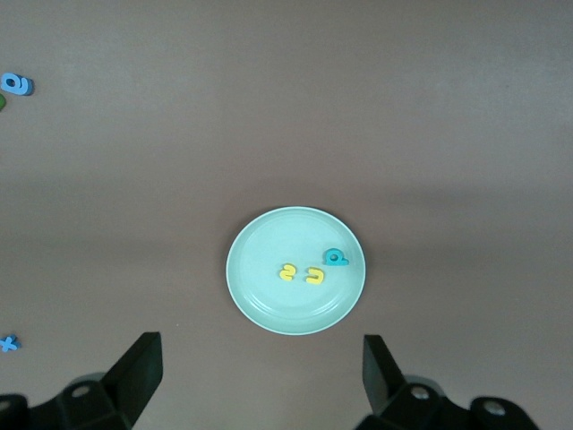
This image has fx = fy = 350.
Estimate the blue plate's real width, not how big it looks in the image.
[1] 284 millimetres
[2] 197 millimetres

2

